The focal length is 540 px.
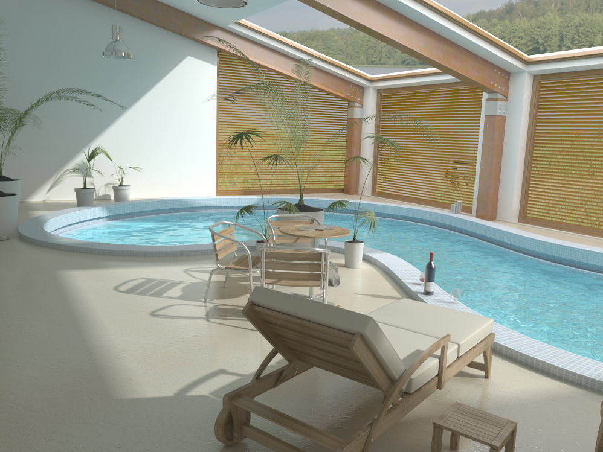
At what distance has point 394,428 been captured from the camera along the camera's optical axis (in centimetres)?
306

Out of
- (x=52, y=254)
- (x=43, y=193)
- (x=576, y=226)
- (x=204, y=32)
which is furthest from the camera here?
(x=204, y=32)

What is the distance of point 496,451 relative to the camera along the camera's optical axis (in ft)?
8.07

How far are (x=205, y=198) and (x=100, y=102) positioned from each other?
10.4 ft

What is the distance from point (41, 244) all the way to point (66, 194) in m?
5.04

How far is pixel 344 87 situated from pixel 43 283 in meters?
11.0

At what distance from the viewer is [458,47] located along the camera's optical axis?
10159 mm

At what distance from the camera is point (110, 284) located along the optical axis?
18.6 ft

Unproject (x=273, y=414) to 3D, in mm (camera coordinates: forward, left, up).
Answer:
(2559, 134, -903)

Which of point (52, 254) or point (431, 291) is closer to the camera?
point (431, 291)

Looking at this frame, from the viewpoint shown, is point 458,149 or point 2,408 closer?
point 2,408

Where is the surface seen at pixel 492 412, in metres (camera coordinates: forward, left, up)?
(3.28, -1.17, -1.14)

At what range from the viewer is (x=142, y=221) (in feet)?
37.0

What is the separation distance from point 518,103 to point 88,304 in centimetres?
922

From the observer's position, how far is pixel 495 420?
8.81 feet

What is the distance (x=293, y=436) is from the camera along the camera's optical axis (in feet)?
9.63

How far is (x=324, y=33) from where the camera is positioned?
2005 cm

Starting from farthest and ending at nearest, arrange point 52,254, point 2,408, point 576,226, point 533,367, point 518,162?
1. point 518,162
2. point 576,226
3. point 52,254
4. point 533,367
5. point 2,408

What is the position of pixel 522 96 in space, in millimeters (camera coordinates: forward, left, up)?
(10752, -4424, 2603)

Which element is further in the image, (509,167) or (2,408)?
(509,167)

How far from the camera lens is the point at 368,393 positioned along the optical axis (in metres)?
3.47

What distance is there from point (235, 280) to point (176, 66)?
842cm

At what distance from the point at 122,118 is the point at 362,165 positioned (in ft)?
22.0
